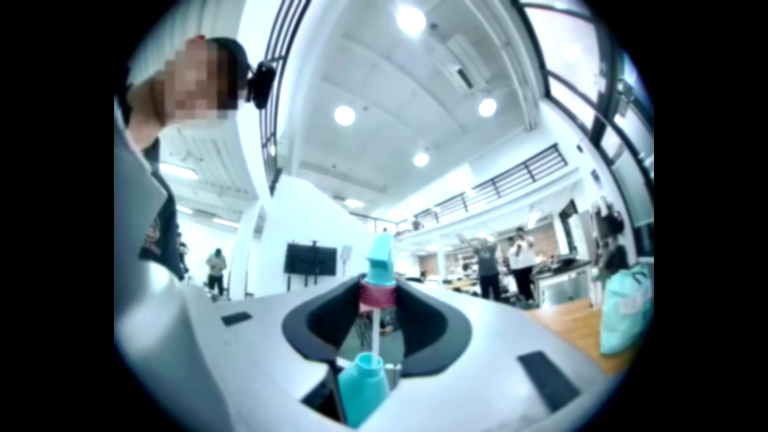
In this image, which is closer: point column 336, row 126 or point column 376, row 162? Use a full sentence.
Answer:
Comparing point column 336, row 126 with point column 376, row 162, the nearer to the camera is point column 336, row 126.
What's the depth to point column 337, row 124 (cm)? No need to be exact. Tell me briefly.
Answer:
The depth of point column 337, row 124 is 359 cm.
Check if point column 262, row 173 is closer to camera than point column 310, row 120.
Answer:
Yep.
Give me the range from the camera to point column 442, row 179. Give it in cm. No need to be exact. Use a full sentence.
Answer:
From the viewpoint of this photo, point column 442, row 179 is 554 cm away.
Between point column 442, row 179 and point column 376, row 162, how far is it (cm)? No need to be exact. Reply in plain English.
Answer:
Straight-line distance, point column 376, row 162 to point column 442, row 179: 310 cm.
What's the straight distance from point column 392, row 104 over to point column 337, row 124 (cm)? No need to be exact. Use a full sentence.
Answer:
Point column 392, row 104 and point column 337, row 124 sit about 189 cm from each other.
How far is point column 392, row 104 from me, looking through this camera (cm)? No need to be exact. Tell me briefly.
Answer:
Point column 392, row 104 is at a depth of 319 cm.
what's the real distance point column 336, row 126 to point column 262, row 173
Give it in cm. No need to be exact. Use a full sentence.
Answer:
The segment joining point column 336, row 126 and point column 262, row 173 has a length of 293 cm.
